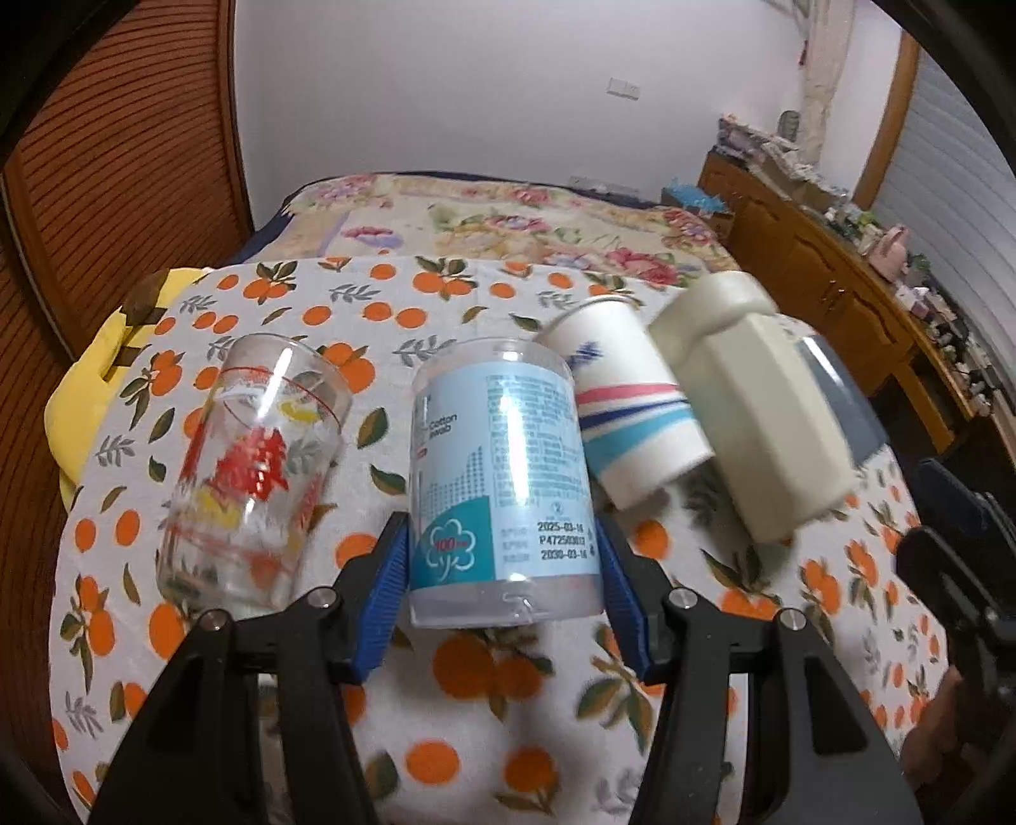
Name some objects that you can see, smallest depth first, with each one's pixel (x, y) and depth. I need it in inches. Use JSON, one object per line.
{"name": "clear drinking glass", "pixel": [266, 440], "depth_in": 4.6}
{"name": "cream plastic bottle", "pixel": [783, 454], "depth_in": 5.7}
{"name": "striped paper cup", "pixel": [641, 433], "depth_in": 6.0}
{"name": "floral bed", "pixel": [358, 214], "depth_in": 33.0}

